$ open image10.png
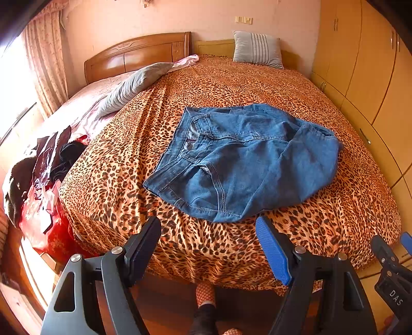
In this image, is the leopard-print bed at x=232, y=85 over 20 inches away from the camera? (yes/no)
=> Yes.
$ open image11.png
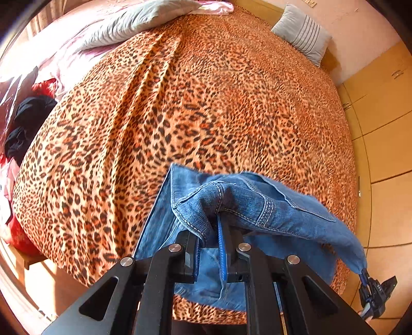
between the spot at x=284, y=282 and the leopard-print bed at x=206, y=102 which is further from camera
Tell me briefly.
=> The leopard-print bed at x=206, y=102, I'd say.
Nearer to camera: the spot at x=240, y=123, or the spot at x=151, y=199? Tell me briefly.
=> The spot at x=151, y=199 is in front.
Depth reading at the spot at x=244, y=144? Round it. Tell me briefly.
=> 13 inches or so.
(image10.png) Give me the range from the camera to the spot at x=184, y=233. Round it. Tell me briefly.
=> The camera is 11 inches from the spot at x=184, y=233.
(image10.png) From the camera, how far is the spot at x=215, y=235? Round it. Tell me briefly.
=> Approximately 11 inches.
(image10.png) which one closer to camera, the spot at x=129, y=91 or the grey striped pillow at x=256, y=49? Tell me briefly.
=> the spot at x=129, y=91
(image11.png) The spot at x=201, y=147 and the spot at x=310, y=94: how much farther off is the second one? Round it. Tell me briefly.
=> About 10 inches further away.
